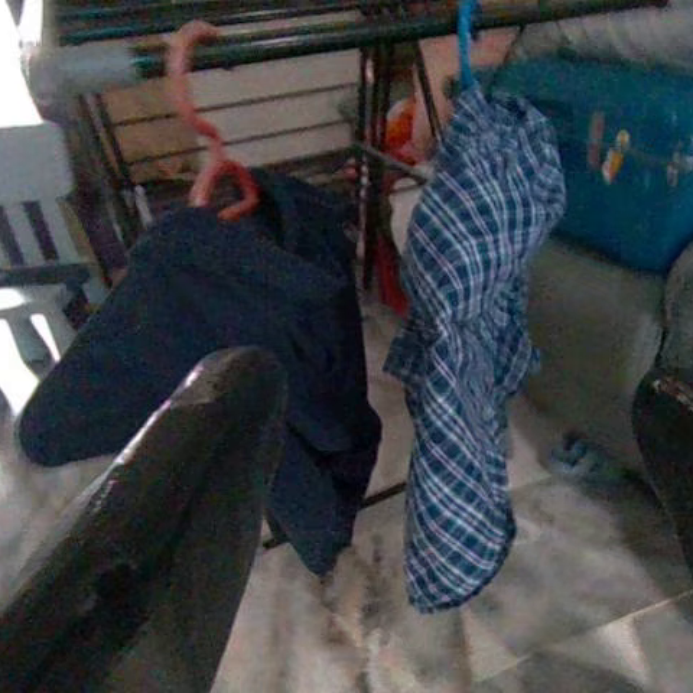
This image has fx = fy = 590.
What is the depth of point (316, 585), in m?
0.87
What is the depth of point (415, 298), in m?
0.44
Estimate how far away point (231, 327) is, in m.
0.36
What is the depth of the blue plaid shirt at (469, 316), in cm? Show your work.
Real span ~ 41.9 cm
Opposite edges: (425, 613), (503, 94)
Span in pixels = sqrt((503 - 425)**2 + (613 - 94)**2) = 525 px
Depth = focal length * real span / span in pixels = 590 * 41.9 / 525 = 47.1 cm
